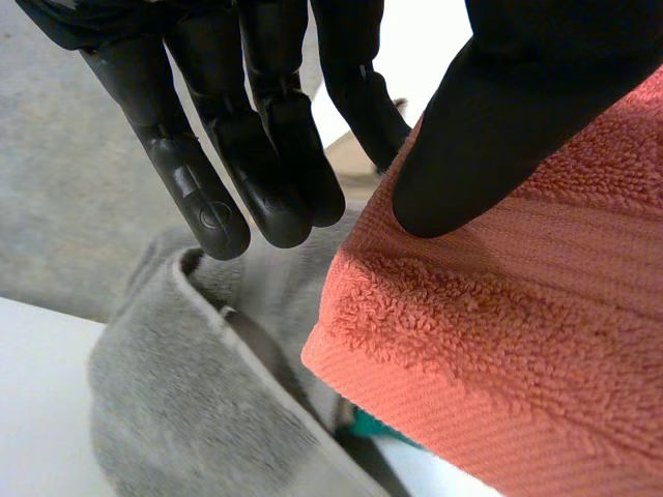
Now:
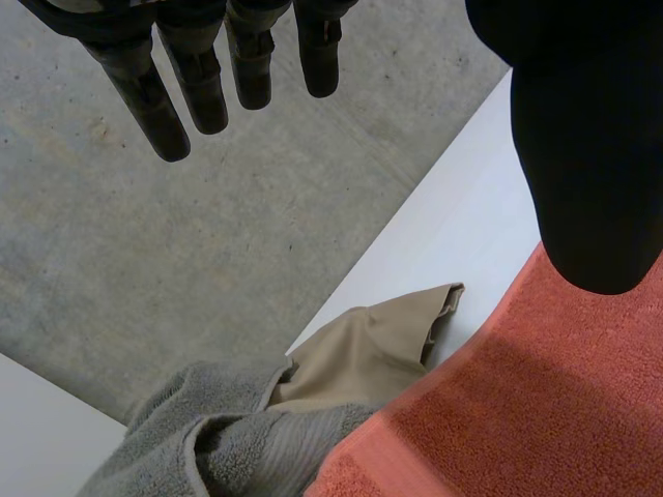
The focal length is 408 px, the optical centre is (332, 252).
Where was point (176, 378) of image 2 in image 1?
[149, 250]
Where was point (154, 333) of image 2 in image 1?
[119, 237]
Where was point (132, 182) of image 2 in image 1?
[35, 81]
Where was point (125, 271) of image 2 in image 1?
[66, 181]
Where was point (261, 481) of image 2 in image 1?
[250, 287]
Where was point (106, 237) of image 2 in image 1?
[30, 149]
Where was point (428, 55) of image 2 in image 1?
out of view
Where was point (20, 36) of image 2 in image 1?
out of view
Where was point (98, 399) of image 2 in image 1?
[86, 311]
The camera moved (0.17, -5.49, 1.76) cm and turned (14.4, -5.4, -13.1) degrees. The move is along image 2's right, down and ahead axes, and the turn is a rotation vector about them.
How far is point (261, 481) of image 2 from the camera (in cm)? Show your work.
Match in image 1: (250, 287)
Lens distortion: small
With the camera's turn undone = (250, 287) rotated by (-14.4, 5.4, 13.1) degrees = (268, 376)
Shift in y = 376 − 481 = -105 px
Pixels from centre = 376 − 252 = 124 px
Depth = (focal length × move down − pixels from centre × move ahead) / shift = (408 × (-5.49) − 124 × 1.76) / (-105) = (-2239.92 − 218.24) / (-105) = -2458.16 / (-105) = 23.4 cm
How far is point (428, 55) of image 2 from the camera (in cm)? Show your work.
Match in image 1: out of view, so can't triangulate
Depth by eye ≈ 66.1 cm
